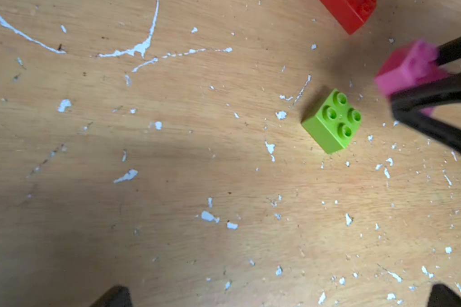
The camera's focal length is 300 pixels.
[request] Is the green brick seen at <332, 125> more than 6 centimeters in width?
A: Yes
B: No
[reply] B
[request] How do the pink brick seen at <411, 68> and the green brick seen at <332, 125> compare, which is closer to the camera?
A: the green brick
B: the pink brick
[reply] B
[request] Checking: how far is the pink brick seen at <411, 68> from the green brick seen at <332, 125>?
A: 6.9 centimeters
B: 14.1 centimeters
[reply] A
